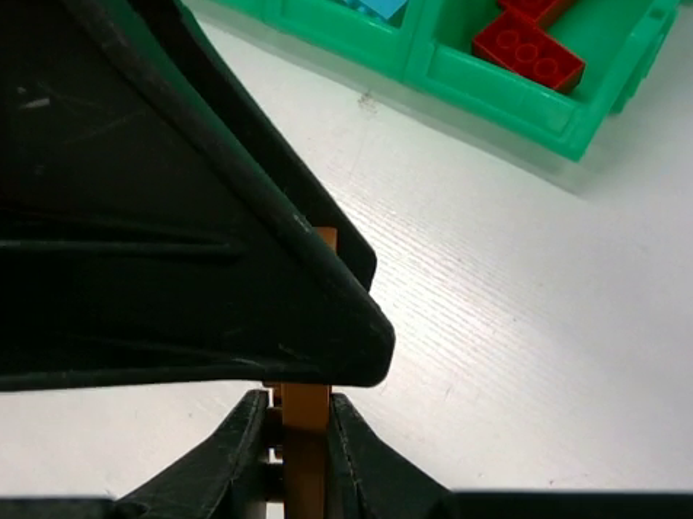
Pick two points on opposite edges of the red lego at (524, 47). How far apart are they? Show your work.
Physical size ≈ 6.7 cm
Opposite edges: (483, 29), (583, 73)
Size in pixels = √((583 − 483)² + (73 − 29)²) = 109 px
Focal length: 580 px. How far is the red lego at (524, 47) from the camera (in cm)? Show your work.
Distance = focal length × physical size ÷ size in pixels = 580 × 6.7 ÷ 109 = 35.7 cm
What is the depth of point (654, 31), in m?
0.272
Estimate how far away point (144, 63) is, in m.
0.077
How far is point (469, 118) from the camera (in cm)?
37.1
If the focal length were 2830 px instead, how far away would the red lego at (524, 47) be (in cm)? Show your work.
Distance = focal length × physical size ÷ size in pixels = 2830 × 6.7 ÷ 109 = 174.0 cm
